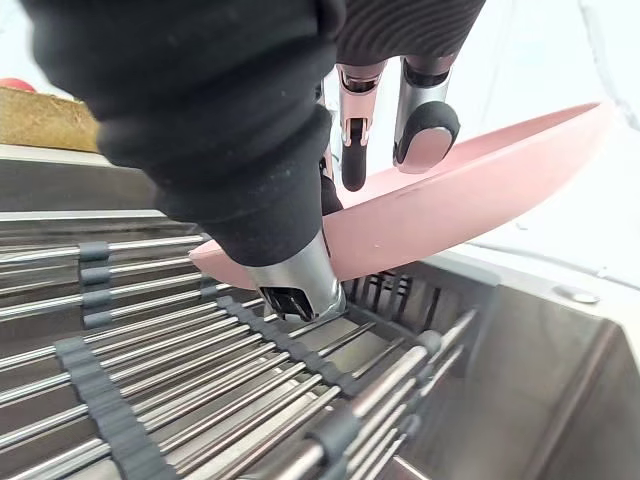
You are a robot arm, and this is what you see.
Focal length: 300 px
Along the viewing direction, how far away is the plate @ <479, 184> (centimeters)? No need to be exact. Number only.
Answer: 8
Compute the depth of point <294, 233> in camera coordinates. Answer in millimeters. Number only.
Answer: 68
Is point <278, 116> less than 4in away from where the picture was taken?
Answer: yes
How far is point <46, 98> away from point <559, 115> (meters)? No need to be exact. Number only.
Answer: 0.56
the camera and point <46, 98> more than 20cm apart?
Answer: yes
